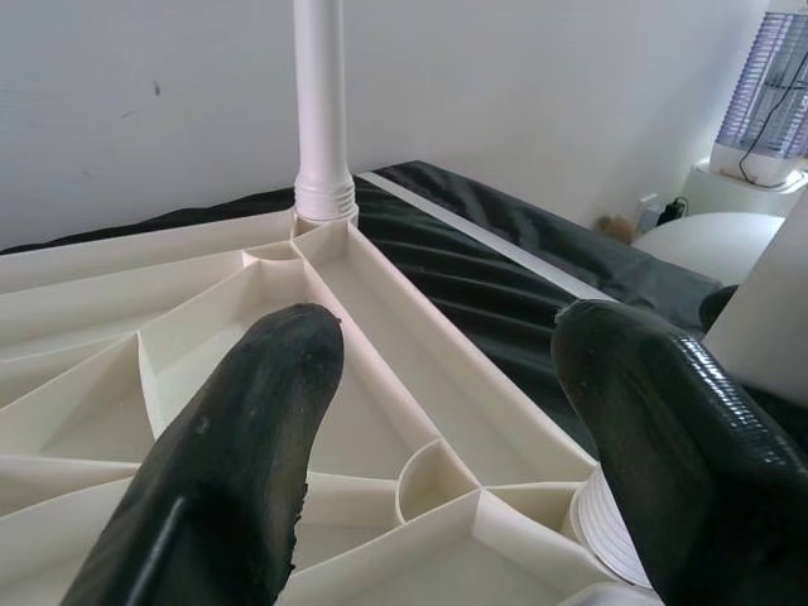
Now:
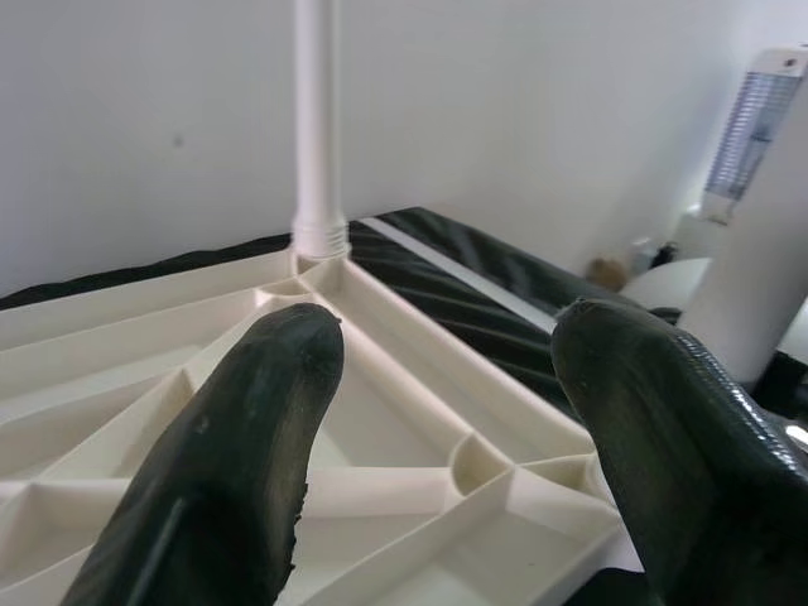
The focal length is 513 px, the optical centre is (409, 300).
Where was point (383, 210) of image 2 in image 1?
[382, 164]
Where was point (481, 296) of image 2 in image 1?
[487, 250]
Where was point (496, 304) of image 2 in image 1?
[502, 259]
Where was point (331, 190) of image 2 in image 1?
[324, 135]
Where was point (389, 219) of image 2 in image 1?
[388, 173]
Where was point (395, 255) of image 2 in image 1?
[395, 210]
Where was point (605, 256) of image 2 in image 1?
[611, 214]
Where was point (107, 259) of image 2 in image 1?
[89, 218]
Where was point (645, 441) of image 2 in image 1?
on the gripper
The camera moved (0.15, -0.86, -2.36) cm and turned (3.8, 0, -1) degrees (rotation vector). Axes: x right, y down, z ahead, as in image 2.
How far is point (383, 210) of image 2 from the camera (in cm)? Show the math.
Same point in image 1: (382, 164)
Lens distortion: small
Without the rotation = (382, 164) rotated by (-3.8, 0, 1) degrees = (384, 199)
Parallax in y = 199 − 210 = -11 px
Pixels from centre = 199 − 300 = -101 px
Depth = (focal length × move down − pixels from centre × move ahead) / parallax = (513 × (-0.86) − (-101) × (-2.36)) / (-11) = (-441.18 − 238.36) / (-11) = -679.54 / (-11) = 61.8 cm
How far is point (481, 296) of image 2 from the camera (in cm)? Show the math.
Same point in image 1: (487, 250)
Lens distortion: small
Without the rotation = (487, 250) rotated by (-3.8, 0, 1) degrees = (487, 286)
Parallax in y = 286 − 296 = -10 px
Pixels from centre = 286 − 300 = -14 px
Depth = (focal length × move down − pixels from centre × move ahead) / parallax = (513 × (-0.86) − (-14) × (-2.36)) / (-10) = (-441.18 − 33.04) / (-10) = -474.22 / (-10) = 47.4 cm
